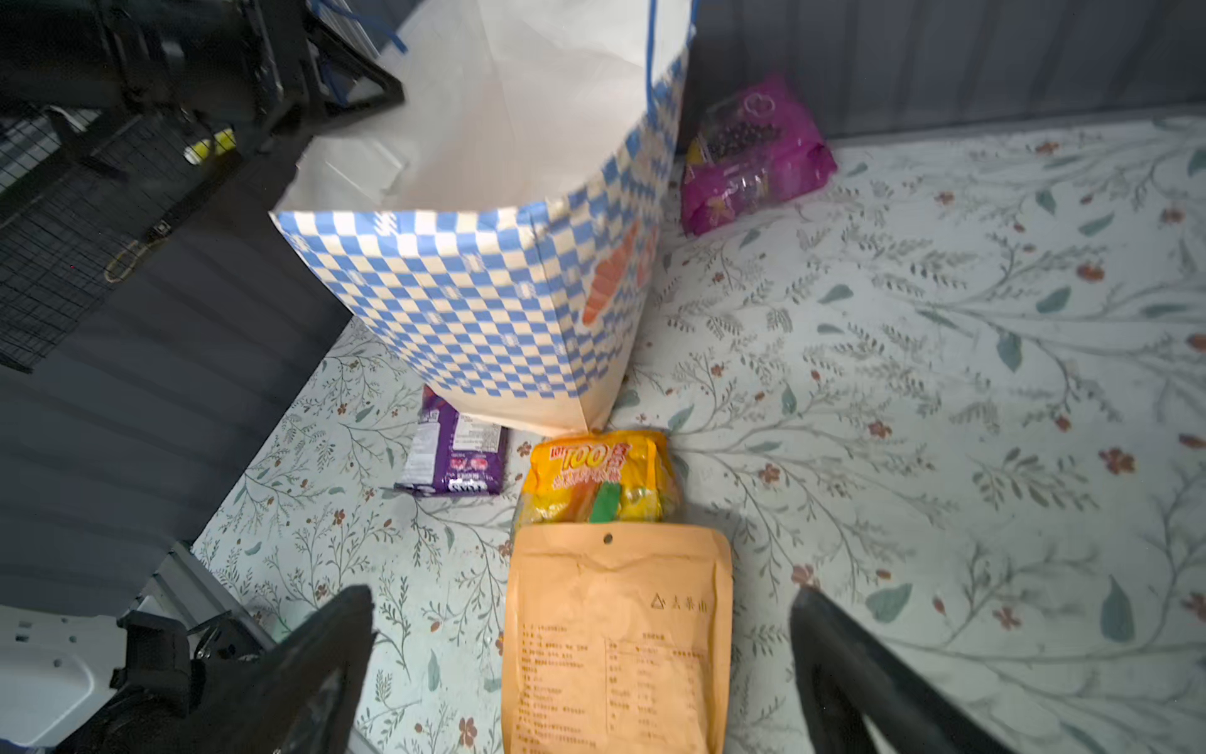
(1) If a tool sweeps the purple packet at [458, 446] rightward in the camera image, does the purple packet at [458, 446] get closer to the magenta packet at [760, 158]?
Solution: yes
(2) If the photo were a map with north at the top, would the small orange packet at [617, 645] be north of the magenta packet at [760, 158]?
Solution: no
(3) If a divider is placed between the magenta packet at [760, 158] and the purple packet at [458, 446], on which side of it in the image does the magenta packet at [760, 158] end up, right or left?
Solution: right
